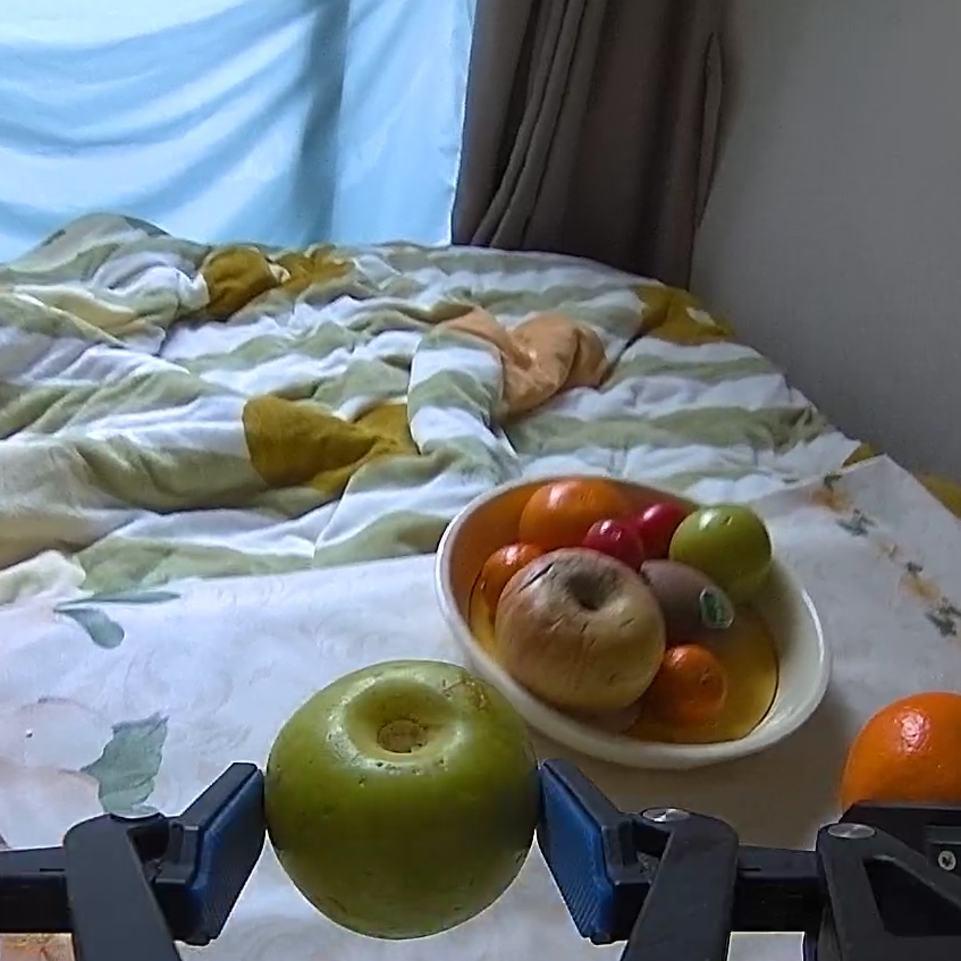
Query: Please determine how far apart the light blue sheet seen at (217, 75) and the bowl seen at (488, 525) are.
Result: 125.3 centimeters
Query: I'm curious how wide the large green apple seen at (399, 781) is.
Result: 4.5 centimeters
